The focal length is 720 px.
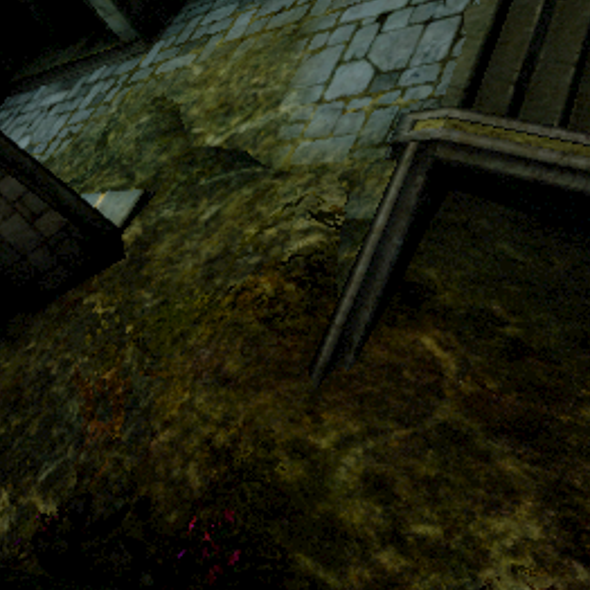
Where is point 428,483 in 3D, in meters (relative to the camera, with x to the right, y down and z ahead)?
(0.93, 1.38, 6.21)

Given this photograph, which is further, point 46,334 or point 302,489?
point 46,334

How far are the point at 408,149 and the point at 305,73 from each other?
3.15 meters

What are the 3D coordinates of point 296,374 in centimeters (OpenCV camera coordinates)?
(-5, 68, 684)

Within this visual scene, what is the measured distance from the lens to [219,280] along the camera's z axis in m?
8.02

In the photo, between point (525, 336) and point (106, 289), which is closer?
point (525, 336)

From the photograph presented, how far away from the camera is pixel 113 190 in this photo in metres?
10.9

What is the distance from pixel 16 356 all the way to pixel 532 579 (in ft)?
20.0

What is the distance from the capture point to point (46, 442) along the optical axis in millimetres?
7616

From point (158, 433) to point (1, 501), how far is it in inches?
78.6

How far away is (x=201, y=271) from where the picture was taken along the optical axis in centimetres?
829

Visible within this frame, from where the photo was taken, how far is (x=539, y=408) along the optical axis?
6916 mm

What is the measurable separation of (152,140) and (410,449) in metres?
7.10

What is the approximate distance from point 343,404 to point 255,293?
1.54 meters

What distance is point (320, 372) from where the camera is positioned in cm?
679

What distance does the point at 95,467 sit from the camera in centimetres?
703

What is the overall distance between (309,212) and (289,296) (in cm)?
117

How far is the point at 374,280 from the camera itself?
7345 millimetres

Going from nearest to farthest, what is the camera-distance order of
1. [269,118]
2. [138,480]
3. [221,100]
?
[138,480], [269,118], [221,100]

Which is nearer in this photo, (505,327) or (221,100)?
(505,327)

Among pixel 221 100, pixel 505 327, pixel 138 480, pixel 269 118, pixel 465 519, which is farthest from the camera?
pixel 221 100

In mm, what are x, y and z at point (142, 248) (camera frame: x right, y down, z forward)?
(-2011, -599, 9290)

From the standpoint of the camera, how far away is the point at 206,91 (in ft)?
38.8
